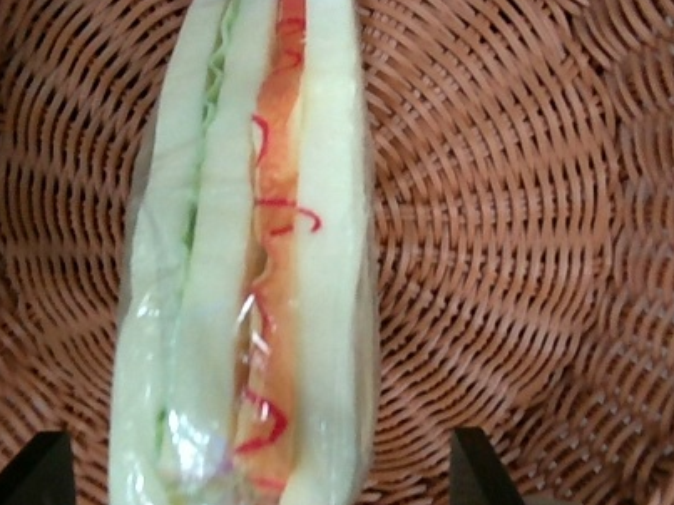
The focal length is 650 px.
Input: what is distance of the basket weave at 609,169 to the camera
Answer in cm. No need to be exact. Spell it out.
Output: Twenty-one centimetres.
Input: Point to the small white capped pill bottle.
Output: Can't see any small white capped pill bottle.
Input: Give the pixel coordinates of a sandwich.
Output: 245,270
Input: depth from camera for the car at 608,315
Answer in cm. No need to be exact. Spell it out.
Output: Car not found.
